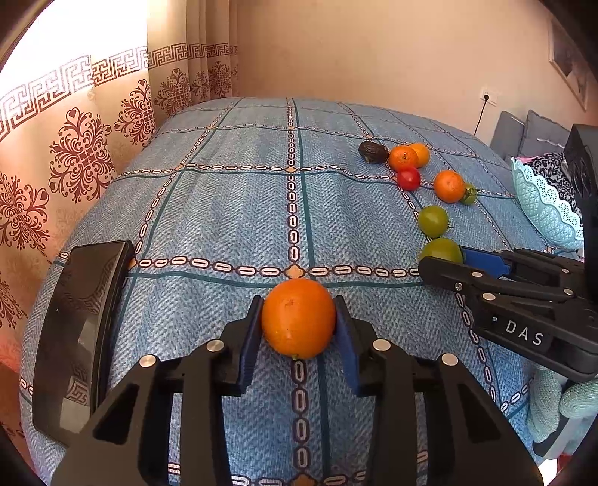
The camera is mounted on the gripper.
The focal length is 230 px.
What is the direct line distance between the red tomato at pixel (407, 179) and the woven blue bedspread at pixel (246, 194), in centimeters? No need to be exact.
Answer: 17 cm
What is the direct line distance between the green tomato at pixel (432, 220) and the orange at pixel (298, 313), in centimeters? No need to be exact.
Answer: 15 cm
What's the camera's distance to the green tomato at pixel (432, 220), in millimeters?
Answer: 173 mm
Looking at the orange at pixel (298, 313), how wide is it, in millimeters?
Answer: 34 mm
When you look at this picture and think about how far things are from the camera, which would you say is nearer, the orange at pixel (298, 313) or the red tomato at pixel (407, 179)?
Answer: The orange
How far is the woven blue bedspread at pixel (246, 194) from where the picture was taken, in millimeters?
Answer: 199 mm
